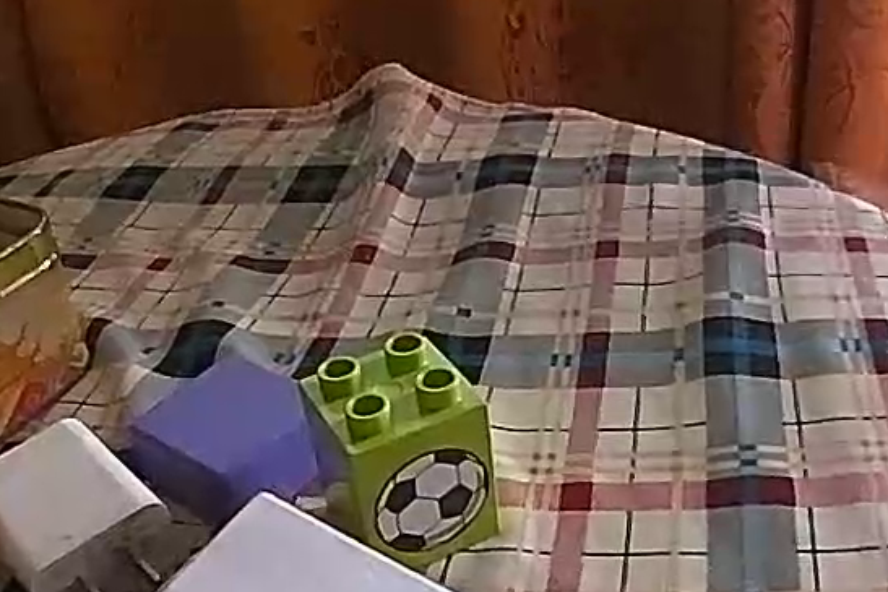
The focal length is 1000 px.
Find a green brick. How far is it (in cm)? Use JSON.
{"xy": [405, 427], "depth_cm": 20.2}
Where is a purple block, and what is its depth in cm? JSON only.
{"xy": [224, 435], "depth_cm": 23.8}
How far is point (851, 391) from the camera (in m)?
0.24
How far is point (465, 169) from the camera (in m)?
0.36
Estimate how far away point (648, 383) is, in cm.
25.9
